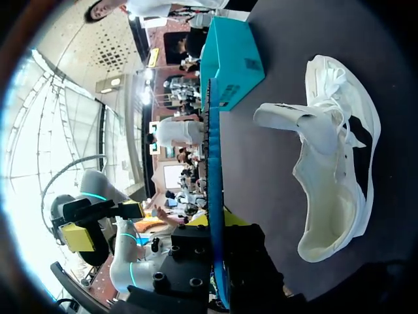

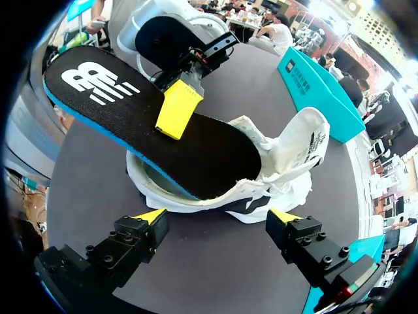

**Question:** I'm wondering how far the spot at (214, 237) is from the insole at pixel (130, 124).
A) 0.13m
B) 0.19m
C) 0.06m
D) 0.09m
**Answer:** B

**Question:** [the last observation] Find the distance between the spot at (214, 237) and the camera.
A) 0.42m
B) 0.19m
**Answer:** B

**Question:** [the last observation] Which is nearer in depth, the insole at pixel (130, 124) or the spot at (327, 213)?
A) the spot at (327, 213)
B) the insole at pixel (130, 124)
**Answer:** B

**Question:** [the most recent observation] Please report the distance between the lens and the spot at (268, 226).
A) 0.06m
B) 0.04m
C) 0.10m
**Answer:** C

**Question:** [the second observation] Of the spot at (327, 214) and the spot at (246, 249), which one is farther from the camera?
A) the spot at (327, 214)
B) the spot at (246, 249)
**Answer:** A

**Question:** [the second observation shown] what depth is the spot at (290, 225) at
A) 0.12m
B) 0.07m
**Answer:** B

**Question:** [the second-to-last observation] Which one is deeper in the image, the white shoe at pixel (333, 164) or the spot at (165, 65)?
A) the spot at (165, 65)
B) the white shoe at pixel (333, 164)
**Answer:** A

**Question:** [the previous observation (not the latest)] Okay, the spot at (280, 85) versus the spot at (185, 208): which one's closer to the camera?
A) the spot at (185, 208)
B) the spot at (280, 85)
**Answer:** B

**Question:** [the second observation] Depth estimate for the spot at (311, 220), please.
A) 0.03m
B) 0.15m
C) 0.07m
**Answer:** C

